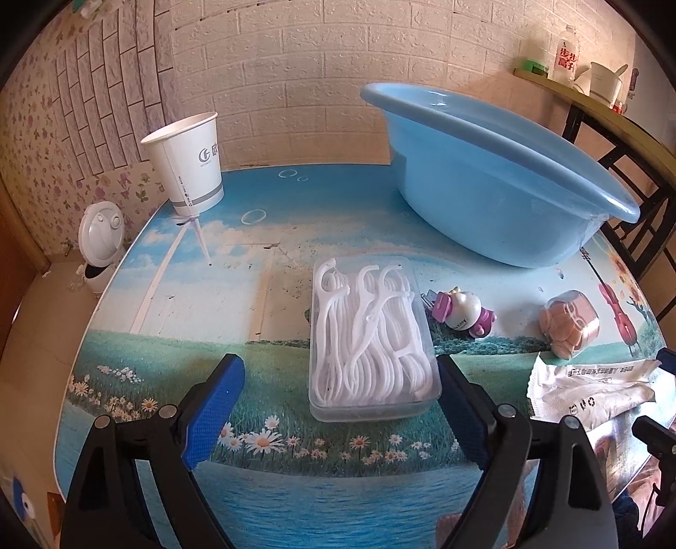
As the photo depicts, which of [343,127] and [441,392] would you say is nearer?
[441,392]

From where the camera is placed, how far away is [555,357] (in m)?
0.118

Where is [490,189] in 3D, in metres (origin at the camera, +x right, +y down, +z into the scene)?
(0.083, -0.053, 0.117)

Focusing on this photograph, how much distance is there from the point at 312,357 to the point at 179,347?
82 mm

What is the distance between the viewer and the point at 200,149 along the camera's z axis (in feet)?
0.559

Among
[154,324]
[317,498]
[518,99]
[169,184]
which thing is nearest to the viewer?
[317,498]

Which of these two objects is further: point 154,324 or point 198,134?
point 198,134

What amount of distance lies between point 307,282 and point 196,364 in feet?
0.267

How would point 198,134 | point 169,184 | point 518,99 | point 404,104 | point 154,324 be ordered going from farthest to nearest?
point 518,99
point 169,184
point 198,134
point 154,324
point 404,104

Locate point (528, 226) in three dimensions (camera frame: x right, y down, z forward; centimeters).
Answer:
(11.4, -3.5, 12.1)

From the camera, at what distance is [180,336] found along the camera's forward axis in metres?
0.131

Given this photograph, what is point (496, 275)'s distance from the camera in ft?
0.533

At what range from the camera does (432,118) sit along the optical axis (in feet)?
0.321

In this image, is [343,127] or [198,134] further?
[343,127]

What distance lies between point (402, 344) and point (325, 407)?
4.2 cm

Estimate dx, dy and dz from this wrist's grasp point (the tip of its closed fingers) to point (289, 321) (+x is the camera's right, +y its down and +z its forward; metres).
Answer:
(-0.026, -0.016, 0.009)

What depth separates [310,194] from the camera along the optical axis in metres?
0.224

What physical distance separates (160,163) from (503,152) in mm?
235

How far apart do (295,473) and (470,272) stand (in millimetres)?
161

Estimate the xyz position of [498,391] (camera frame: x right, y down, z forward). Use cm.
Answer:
(8.5, 5.5, 11.0)

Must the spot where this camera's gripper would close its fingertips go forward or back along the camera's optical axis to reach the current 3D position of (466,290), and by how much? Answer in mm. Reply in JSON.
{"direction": "forward", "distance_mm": 23}

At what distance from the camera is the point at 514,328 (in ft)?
0.441

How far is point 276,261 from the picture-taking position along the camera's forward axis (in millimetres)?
168

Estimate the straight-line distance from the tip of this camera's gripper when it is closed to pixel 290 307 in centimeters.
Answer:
3.8

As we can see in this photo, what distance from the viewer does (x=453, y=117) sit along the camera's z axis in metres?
0.092

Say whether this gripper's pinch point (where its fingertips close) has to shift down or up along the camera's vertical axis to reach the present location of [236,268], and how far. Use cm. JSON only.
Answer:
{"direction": "up", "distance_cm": 4.7}

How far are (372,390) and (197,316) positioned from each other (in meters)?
0.110
